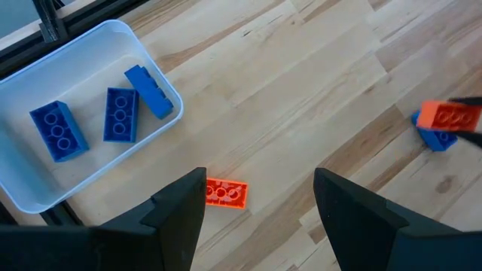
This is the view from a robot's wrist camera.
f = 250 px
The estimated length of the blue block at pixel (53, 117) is 7 cm.
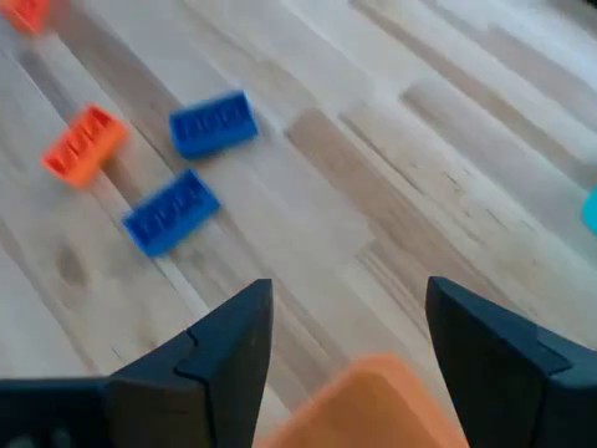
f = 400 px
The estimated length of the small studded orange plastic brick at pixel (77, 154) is 7 cm.
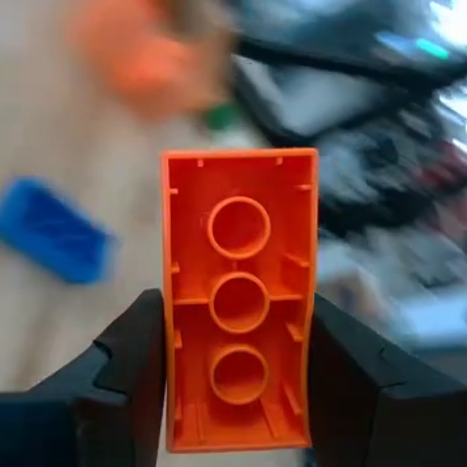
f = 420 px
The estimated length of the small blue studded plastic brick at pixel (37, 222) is 7 cm.
